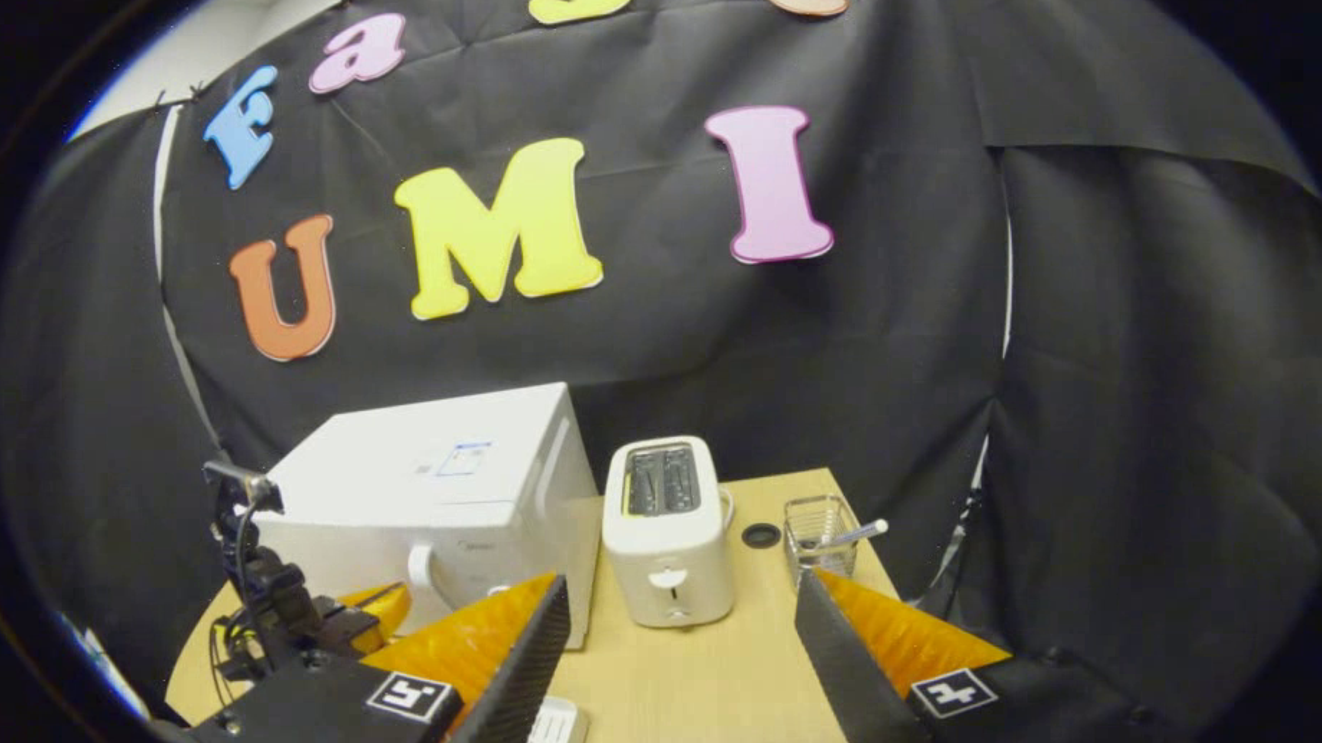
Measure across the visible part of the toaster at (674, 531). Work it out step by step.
True size ≈ 12.5 cm
Endpoints: (602, 533), (727, 530)
Size in pixels = sqrt((727 - 602)^2 + (533 - 530)^2) = 125 px
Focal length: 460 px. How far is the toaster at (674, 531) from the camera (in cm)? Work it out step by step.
Depth = focal length * true size / size in pixels = 460 * 12.5 / 125 = 46.0 cm
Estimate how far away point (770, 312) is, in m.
0.754
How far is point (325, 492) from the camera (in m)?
0.399
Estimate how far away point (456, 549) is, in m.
0.360
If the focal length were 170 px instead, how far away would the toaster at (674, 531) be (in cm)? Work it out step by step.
Depth = focal length * true size / size in pixels = 170 * 12.5 / 125 = 17.0 cm
